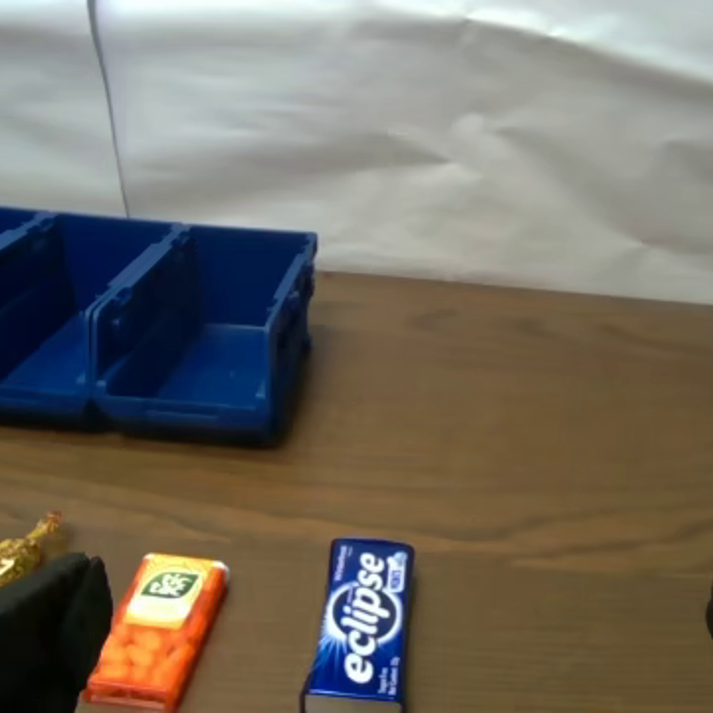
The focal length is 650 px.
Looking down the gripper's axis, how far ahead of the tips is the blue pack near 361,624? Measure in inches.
4.2 inches
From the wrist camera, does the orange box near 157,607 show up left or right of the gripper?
left
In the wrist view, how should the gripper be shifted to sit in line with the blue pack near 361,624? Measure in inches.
left by 1.0 inches, then down by 5.6 inches
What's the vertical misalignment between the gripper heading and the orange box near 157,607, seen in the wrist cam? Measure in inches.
down by 5.5 inches
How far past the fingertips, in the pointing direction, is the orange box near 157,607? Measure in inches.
4.3 inches
